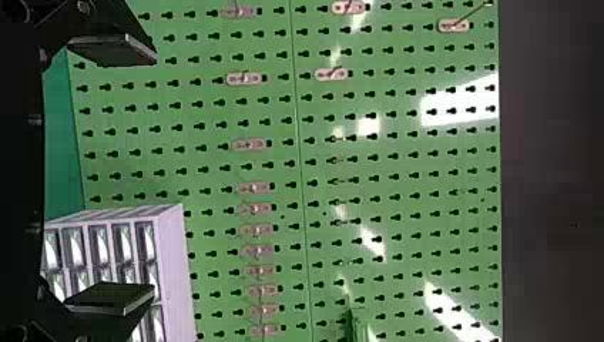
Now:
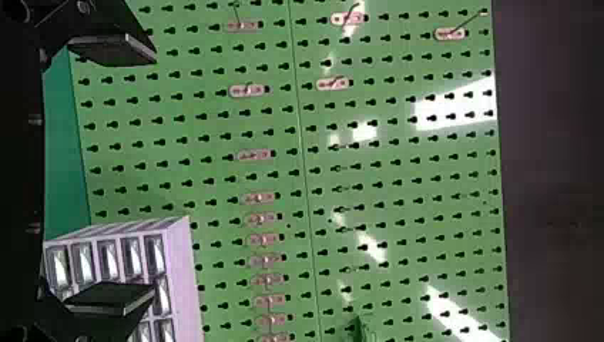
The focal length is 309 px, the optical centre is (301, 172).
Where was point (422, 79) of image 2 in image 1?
[423, 71]
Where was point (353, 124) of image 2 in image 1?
[352, 116]
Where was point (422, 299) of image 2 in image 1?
[415, 295]
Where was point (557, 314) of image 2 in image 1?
[552, 314]
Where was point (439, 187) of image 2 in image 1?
[437, 182]
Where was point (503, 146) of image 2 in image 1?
[503, 143]
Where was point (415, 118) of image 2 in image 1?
[414, 112]
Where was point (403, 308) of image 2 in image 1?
[396, 303]
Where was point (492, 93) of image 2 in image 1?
[495, 88]
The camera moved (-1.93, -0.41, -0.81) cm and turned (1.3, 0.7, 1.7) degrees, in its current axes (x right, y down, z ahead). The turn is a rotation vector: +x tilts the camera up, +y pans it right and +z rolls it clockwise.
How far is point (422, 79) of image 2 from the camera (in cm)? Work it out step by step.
Same point in image 1: (423, 71)
Lens distortion: small
Without the rotation = (423, 71) rotated by (-1.3, -0.7, -1.7) degrees = (415, 76)
Parallax in x = 415 - 422 = -7 px, too small to triangulate
Estimated depth ~ 74.2 cm
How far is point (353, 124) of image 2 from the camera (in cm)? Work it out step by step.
Same point in image 1: (352, 116)
Lens distortion: small
Without the rotation = (352, 116) rotated by (-1.3, -0.7, -1.7) degrees = (346, 122)
Parallax in x = 346 - 353 = -7 px, too small to triangulate
Estimated depth ~ 75.3 cm
